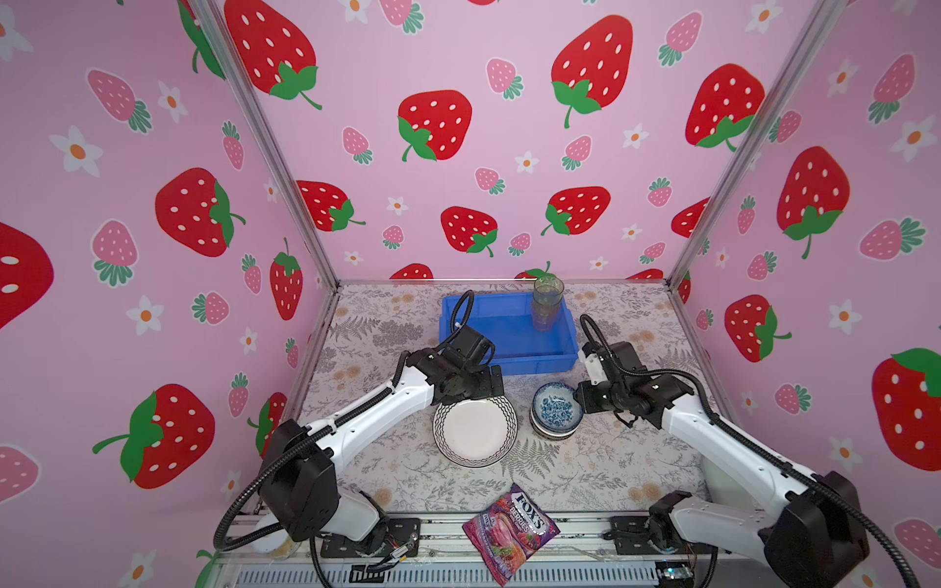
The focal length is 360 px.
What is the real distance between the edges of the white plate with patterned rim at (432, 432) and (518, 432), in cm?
20.8
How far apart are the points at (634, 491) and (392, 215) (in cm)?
97.3
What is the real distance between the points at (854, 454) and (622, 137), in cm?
82.0
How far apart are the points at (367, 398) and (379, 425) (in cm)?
4.1
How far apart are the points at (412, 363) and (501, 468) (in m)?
0.427
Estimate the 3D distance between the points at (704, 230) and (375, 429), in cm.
108.9
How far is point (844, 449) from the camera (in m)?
0.679
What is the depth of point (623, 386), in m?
0.665
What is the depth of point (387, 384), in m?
0.527
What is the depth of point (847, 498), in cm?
41.3
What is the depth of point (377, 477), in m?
0.840
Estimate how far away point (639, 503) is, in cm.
80.2
